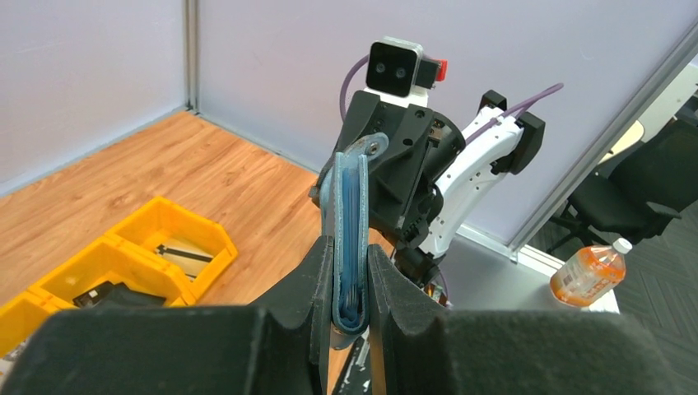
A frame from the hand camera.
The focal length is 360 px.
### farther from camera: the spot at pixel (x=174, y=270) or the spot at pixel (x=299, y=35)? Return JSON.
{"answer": "spot at pixel (x=299, y=35)"}

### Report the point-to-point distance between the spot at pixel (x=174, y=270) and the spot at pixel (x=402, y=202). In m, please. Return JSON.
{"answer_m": 0.45}

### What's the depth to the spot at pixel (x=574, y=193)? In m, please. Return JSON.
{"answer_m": 2.16}

